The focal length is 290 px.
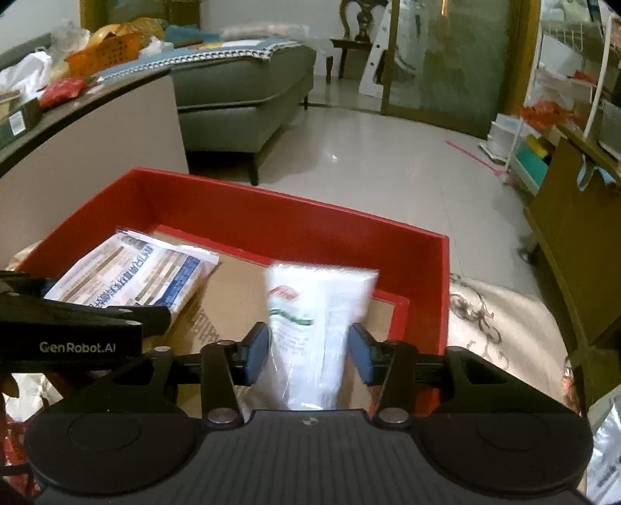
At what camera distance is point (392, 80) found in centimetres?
135.8

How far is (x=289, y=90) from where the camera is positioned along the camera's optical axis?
2.653 feet

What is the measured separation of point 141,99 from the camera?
40.9 cm

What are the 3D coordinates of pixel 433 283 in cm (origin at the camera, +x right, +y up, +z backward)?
(7.3, -1.2, -16.1)

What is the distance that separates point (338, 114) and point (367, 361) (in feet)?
5.02

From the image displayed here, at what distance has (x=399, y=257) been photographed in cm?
19.6

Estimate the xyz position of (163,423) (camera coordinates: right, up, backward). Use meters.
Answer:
(-0.031, -0.034, -0.049)

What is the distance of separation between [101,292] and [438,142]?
1.41 m

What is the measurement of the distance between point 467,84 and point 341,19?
1514 mm

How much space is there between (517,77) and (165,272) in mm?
1674

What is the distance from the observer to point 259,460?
0.04 m

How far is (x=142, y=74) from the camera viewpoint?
404mm

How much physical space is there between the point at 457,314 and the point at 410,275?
6.1cm

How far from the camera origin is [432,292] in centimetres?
15.8

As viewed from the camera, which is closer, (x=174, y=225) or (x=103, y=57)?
(x=174, y=225)

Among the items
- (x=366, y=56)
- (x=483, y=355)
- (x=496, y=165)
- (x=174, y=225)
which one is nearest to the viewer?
(x=483, y=355)

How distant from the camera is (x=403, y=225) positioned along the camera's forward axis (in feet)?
0.60

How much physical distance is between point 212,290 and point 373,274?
0.406 ft

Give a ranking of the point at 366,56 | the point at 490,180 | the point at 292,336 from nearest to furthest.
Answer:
the point at 292,336 → the point at 490,180 → the point at 366,56

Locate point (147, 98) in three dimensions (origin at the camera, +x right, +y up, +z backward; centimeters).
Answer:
(-31.2, 31.5, -42.4)

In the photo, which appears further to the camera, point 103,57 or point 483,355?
point 103,57

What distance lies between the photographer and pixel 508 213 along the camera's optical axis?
0.81 meters
